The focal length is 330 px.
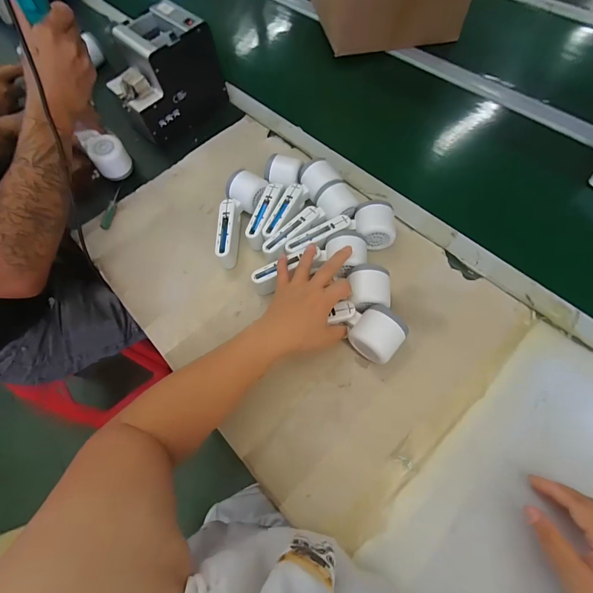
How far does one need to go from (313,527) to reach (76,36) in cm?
69.6

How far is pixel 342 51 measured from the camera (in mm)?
719

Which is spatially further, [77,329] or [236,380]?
[77,329]

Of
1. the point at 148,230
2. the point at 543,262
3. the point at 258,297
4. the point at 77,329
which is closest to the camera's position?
the point at 258,297

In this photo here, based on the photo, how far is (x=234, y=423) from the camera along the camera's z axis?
409mm

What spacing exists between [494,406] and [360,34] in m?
0.748

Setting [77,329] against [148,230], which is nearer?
[148,230]

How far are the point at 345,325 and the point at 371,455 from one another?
0.156 meters

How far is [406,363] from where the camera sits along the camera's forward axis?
0.422 meters

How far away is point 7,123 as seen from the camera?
1.907 feet

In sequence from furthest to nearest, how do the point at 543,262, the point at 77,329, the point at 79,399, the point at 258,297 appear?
the point at 79,399, the point at 543,262, the point at 77,329, the point at 258,297

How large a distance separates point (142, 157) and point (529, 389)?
0.737 m

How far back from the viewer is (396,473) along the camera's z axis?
37.1 centimetres

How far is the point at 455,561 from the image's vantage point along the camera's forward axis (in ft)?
1.076

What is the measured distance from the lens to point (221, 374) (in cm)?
35.8

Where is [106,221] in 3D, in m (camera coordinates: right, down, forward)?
(-0.328, -0.129, 0.567)

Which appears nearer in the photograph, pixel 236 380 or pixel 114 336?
pixel 236 380

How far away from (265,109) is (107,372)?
1.338m

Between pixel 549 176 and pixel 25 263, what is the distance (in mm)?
1066

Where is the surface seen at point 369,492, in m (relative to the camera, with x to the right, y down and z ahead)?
(0.082, 0.220, 0.365)

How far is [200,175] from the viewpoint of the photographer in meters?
0.594

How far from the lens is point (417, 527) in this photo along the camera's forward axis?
345 mm

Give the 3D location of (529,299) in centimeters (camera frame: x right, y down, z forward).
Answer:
(31.5, 0.6, 45.0)
